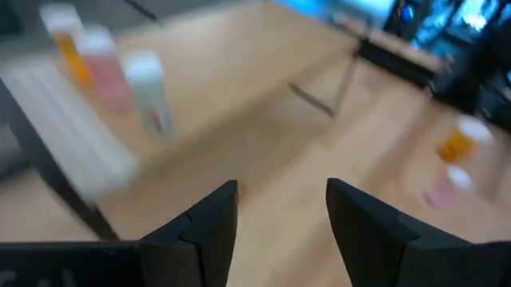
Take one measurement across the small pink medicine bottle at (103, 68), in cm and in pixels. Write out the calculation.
Real span ≈ 2.7 cm
Edge pixels: (90, 75), (119, 62)
Span in the image = √((119 - 90)² + (75 - 62)²) = 32 px
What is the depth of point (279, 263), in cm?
30.3
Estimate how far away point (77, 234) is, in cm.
29.8
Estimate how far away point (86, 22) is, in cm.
223.3
